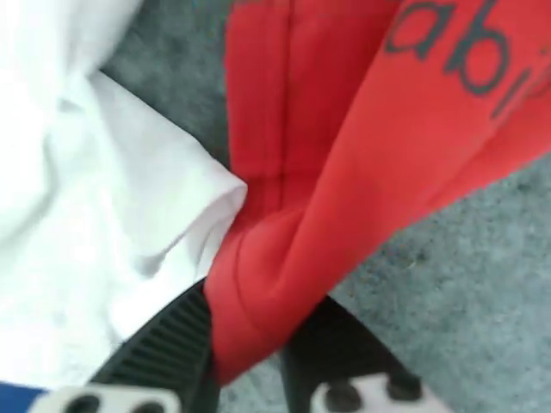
Is pixel (358, 355) further away from the camera than pixel (176, 44)?
Answer: nope
